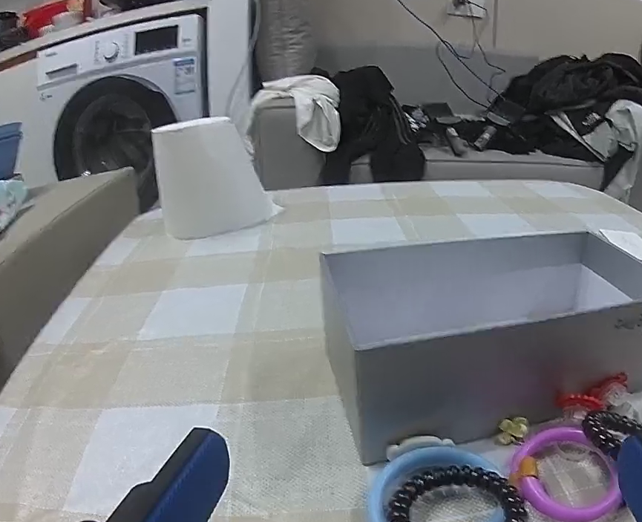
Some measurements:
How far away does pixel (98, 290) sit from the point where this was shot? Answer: 38.3cm.
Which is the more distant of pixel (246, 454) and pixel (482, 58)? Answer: Pixel (482, 58).
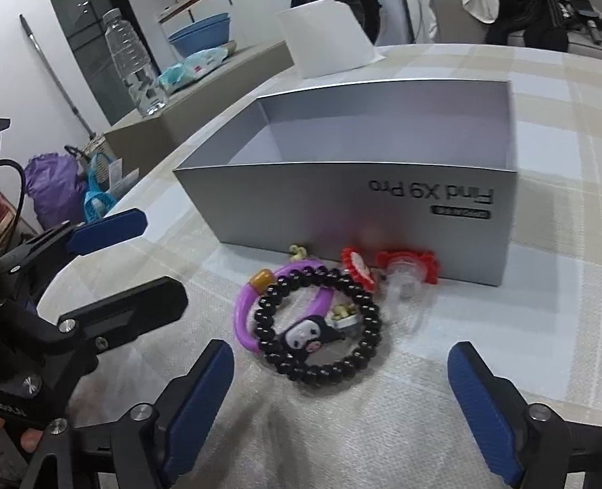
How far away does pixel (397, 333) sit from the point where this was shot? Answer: 13.3cm.
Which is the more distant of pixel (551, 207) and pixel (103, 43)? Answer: Pixel (103, 43).
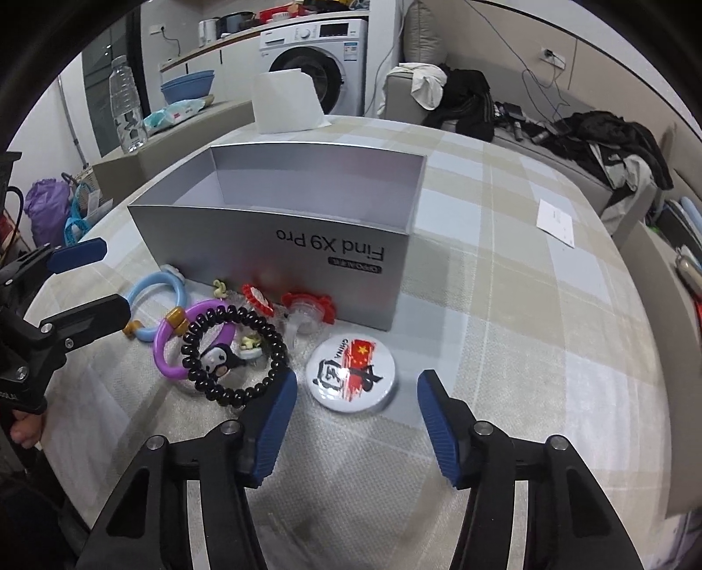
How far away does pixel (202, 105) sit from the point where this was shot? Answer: 44.6cm.
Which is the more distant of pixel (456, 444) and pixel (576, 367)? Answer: Pixel (576, 367).
